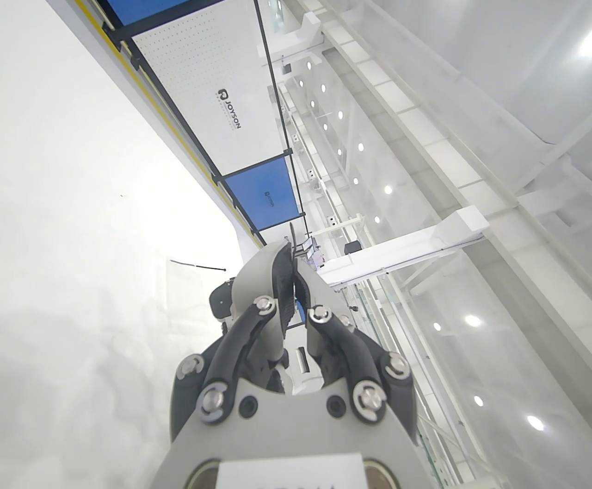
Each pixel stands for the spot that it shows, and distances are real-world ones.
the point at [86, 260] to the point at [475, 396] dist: 4.86 m
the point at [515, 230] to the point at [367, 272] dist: 1.59 m
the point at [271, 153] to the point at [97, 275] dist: 2.45 m
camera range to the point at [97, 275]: 0.20 m
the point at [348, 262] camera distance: 2.92 m
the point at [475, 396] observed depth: 3.22 m
